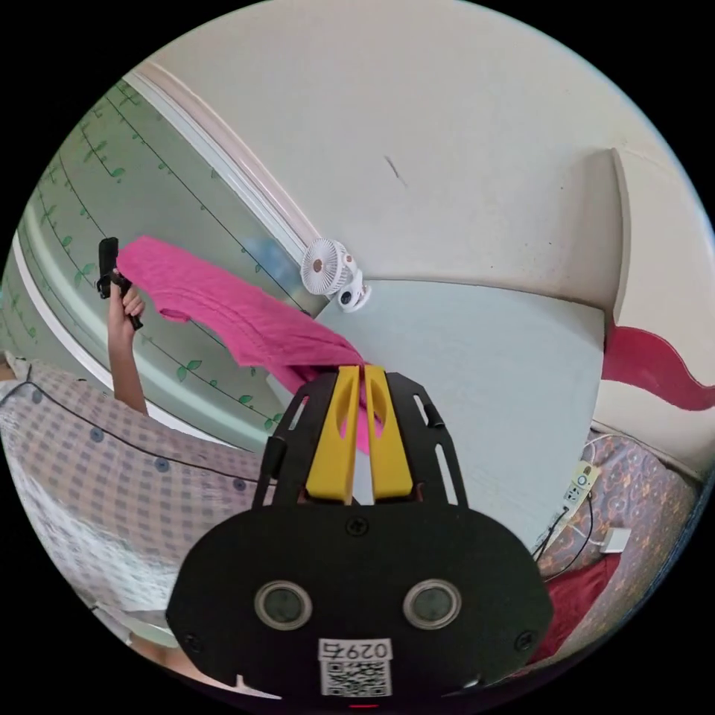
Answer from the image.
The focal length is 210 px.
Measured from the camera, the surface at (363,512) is 0.047 m away.
